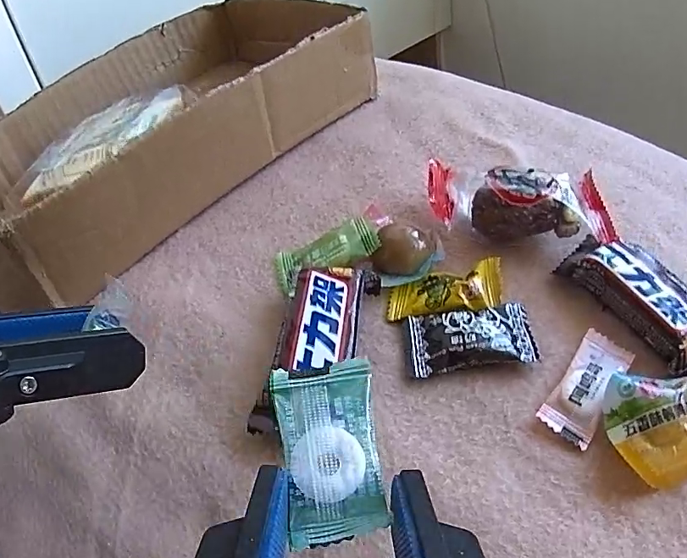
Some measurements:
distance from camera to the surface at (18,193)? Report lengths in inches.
Depth: 10.1 in.
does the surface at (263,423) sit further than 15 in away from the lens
no
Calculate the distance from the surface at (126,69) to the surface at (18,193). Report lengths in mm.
Roughly 152 mm.
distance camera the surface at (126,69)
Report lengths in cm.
35.6 cm, roughly.
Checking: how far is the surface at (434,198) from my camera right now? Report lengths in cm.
Estimated at 22.8 cm.
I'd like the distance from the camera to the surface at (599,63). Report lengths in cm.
Depth: 61.9 cm.
